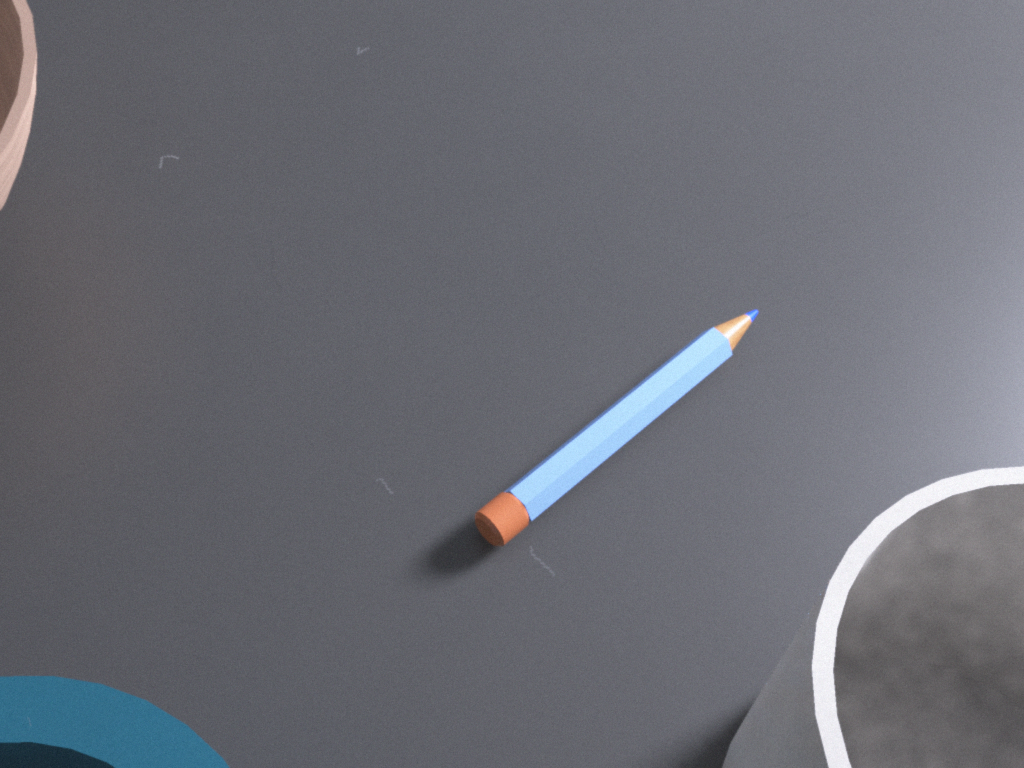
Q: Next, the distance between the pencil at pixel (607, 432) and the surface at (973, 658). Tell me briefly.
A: ~9.3 cm
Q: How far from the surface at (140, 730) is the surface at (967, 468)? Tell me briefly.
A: They're about 19.8 cm apart.
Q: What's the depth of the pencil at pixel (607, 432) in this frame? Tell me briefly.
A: Close to 26.7 cm.
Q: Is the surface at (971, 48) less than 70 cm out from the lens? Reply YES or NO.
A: YES.
